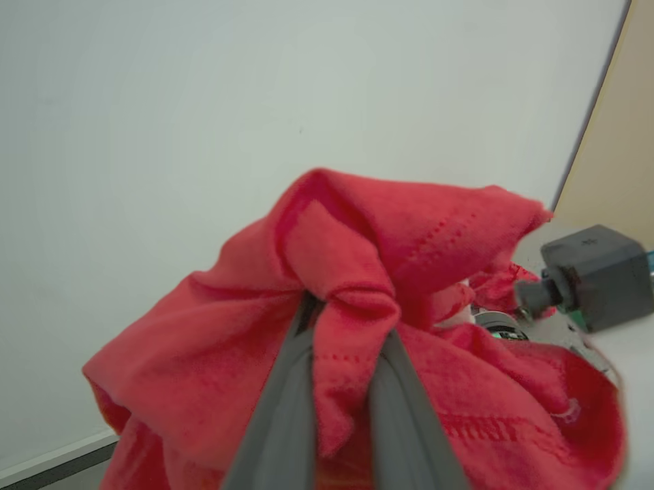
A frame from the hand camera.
The range from the camera to the point at <43, 52> is 0.36 meters.
The range from the camera to the point at <396, 252> is 0.09 meters.
The range from the camera to the point at <432, 69> is 0.74 meters.
